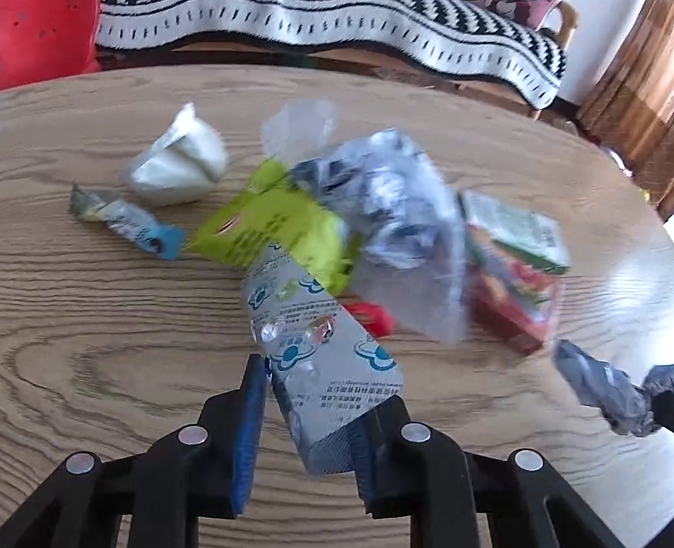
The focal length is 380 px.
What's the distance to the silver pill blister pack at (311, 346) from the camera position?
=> 11.4 cm
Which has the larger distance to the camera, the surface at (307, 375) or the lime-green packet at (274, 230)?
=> the lime-green packet at (274, 230)
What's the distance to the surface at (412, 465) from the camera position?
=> 7.1 cm
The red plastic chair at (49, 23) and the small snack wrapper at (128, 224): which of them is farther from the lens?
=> the red plastic chair
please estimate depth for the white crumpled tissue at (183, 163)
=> 20.2 cm
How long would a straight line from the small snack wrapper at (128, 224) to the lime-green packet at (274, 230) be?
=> 9.8 cm
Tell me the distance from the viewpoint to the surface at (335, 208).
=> 19.9 cm
